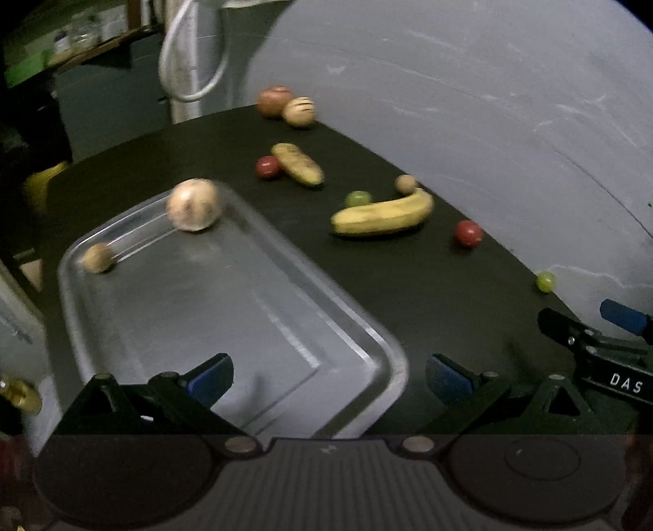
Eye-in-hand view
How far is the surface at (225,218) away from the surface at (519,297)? 325 mm
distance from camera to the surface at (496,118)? 266 mm
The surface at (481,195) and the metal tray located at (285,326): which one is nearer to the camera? the metal tray located at (285,326)
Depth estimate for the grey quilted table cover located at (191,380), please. grey quilted table cover not found
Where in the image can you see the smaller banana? (298,163)
